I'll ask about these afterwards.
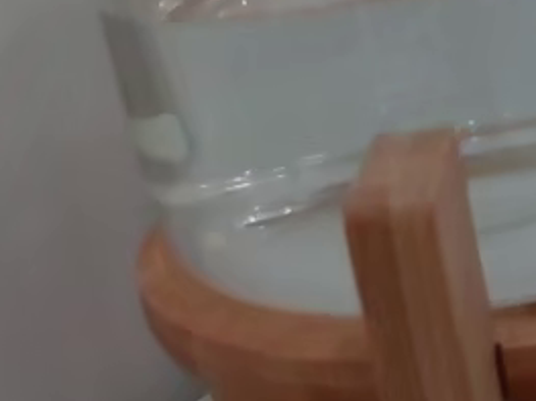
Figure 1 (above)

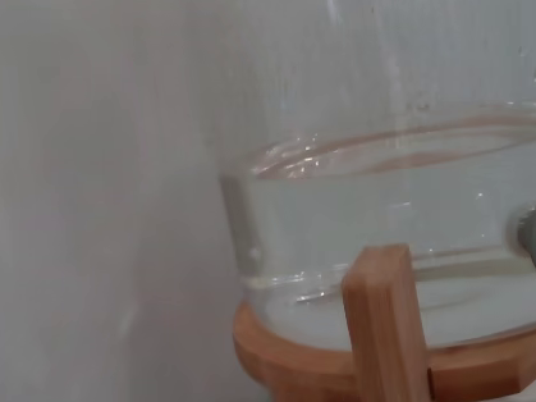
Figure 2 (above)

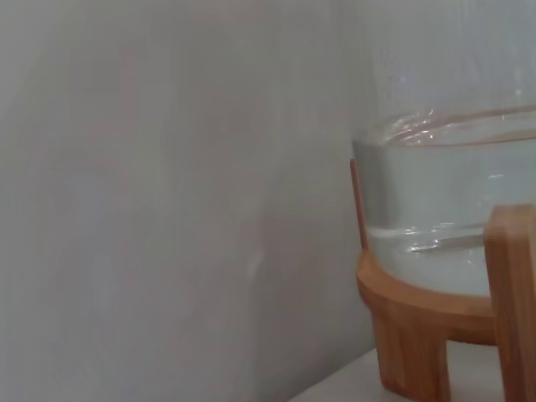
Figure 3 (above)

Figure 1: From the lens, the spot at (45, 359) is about 0.40 metres away.
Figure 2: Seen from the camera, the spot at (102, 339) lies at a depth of 0.39 metres.
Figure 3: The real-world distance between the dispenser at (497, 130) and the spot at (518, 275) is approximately 0.07 metres.
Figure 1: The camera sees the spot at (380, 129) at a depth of 0.23 metres.
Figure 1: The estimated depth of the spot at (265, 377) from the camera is 0.24 metres.
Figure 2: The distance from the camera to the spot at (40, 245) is 0.37 metres.
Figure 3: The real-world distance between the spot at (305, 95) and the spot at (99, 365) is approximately 0.20 metres.
